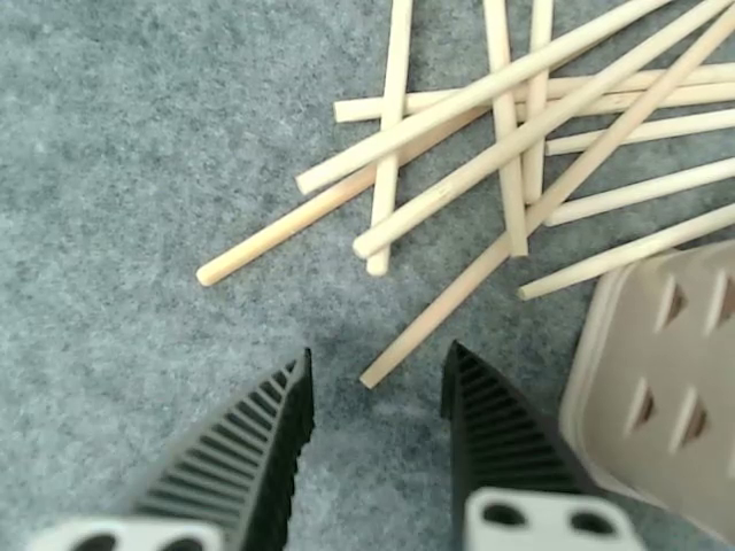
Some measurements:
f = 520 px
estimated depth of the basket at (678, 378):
92 millimeters
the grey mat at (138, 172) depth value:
120 millimeters
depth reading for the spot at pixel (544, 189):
126 millimeters
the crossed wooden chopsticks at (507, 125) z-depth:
114 millimeters
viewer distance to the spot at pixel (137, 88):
120 millimeters
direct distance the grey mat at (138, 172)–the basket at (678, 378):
117 millimeters
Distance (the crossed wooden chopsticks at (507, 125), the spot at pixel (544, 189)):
21 millimeters
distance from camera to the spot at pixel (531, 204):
118 millimeters
